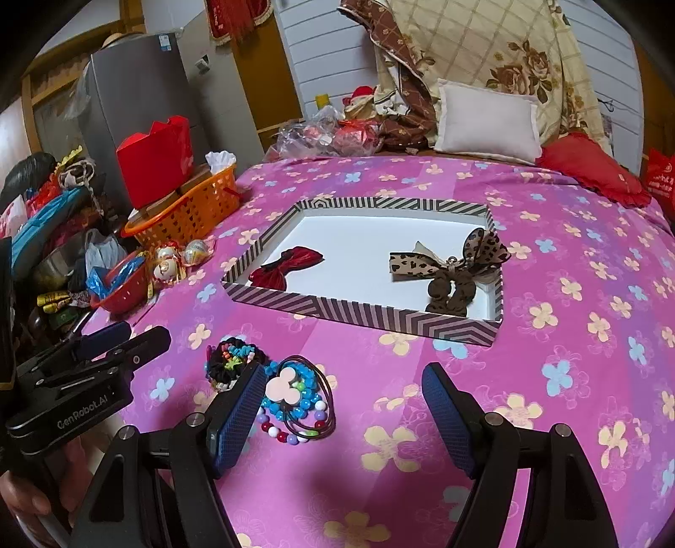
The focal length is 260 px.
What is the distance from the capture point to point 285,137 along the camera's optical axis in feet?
2.633

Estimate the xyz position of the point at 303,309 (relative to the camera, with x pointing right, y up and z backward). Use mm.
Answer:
(-40, -11, -282)

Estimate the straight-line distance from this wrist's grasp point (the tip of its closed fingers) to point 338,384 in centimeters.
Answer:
10.3

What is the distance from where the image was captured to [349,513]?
14.1 centimetres

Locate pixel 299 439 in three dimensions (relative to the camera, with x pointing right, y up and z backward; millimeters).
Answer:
(-33, -114, -188)

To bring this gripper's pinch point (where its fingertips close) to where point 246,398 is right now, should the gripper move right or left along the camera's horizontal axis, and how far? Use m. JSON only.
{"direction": "left", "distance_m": 0.037}

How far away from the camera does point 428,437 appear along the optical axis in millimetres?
173

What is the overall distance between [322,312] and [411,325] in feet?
0.305

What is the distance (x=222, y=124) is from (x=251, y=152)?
0.982 ft

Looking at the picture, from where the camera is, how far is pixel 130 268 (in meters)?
0.356

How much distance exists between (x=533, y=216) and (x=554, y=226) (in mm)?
45

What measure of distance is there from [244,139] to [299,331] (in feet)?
5.127

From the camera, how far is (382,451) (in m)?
0.174

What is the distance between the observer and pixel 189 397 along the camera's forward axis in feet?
0.788

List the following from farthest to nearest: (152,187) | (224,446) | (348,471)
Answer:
(152,187)
(348,471)
(224,446)

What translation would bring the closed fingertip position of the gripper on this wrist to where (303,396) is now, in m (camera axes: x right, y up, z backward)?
(-0.032, -0.045, -0.078)

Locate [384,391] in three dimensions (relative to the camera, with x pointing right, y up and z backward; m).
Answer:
(0.038, -0.078, -0.211)

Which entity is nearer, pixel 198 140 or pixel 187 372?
pixel 187 372

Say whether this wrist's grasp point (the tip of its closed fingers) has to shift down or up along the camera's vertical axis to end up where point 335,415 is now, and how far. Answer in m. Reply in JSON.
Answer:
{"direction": "down", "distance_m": 0.060}

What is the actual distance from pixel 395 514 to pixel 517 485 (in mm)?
94

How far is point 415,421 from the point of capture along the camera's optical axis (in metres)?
0.185

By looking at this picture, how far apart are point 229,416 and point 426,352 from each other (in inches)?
7.57

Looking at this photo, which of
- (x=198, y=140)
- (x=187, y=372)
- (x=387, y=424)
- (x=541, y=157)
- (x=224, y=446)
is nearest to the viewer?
(x=224, y=446)

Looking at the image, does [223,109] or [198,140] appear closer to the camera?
[198,140]

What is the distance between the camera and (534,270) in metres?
0.265

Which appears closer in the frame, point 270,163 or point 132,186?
point 132,186

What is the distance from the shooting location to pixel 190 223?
49.4cm
